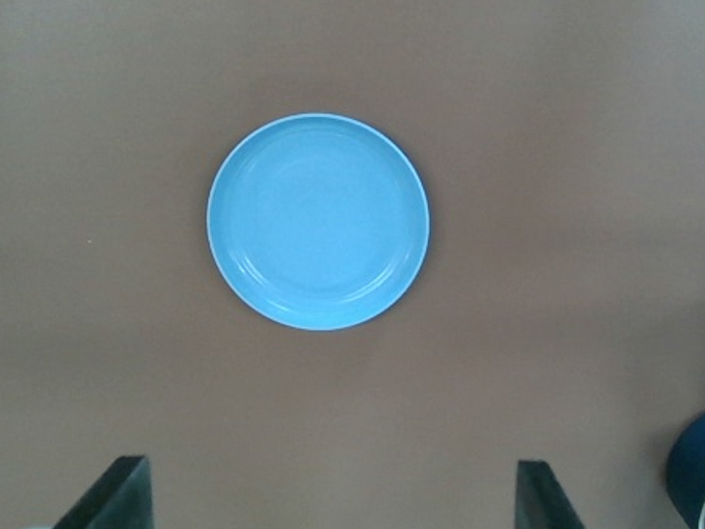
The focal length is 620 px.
From the viewpoint of this photo, the blue plate located at (318, 214) is 0.569 m away.
Lining my fingers up with the blue plate located at (318, 214) takes a sideways move of 0.042 m left.
Seen from the wrist camera, the blue plate located at (318, 214) sits off the gripper axis vertically, at 0.045 m up.
